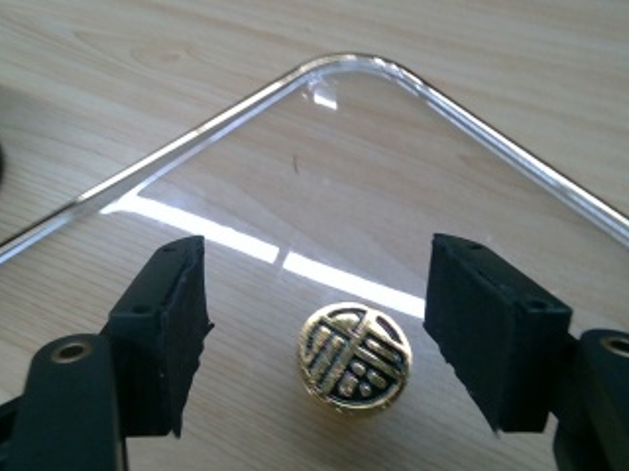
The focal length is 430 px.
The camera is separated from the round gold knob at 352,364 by 12.4 cm.
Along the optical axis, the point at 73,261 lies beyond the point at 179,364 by 8.8 cm.
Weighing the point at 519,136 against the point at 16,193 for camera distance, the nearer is the point at 16,193.
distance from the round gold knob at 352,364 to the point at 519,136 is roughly 14.8 cm
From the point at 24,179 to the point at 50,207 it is 2.2 cm.
